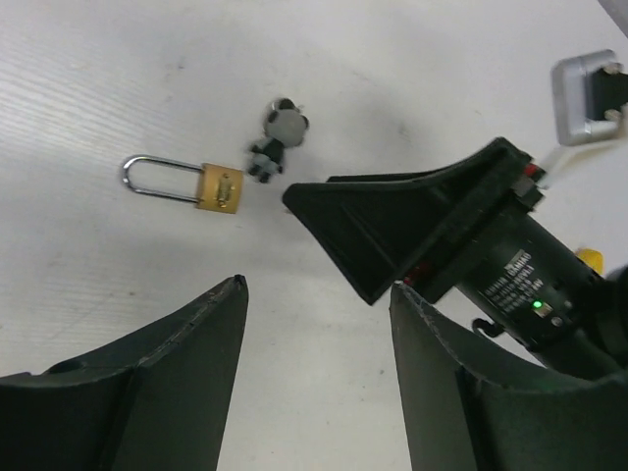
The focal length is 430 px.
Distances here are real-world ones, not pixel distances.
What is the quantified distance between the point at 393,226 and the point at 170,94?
0.163 metres

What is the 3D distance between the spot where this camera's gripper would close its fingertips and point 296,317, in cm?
19.9

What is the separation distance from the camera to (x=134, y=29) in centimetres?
25.2

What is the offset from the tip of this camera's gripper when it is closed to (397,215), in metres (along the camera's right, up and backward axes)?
(0.041, 0.029, -0.063)

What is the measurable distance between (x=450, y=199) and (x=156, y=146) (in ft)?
0.592

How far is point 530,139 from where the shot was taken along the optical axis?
0.475m

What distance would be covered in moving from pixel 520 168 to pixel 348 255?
0.309 ft

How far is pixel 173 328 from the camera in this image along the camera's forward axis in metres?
0.099

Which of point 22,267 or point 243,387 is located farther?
point 243,387

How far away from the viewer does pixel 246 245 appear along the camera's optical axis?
0.310m

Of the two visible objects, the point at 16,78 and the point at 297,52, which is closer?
the point at 16,78

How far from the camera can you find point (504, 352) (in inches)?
3.33

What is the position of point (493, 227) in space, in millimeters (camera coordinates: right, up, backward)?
(85, 4, -199)

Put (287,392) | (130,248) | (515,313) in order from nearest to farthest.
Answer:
(515,313) → (130,248) → (287,392)

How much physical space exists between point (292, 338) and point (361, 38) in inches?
9.63

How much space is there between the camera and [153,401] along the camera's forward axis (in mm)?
76

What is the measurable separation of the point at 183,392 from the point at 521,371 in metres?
0.067

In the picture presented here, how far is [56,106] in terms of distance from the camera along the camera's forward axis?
23.8cm

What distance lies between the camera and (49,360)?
254mm

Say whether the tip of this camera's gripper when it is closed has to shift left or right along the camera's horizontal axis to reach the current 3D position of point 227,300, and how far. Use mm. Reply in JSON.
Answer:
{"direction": "left", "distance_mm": 26}

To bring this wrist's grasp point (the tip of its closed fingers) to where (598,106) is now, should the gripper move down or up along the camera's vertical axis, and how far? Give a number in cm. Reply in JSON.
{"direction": "up", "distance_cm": 7.9}

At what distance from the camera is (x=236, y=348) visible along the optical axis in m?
0.139

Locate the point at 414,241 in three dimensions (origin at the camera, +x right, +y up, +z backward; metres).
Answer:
(0.050, -0.003, -0.209)

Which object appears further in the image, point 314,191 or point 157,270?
point 157,270

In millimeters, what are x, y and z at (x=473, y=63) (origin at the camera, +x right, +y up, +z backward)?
(155, 167, -407)

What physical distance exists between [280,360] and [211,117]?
19.1 centimetres

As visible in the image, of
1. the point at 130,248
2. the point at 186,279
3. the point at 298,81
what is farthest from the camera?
the point at 298,81
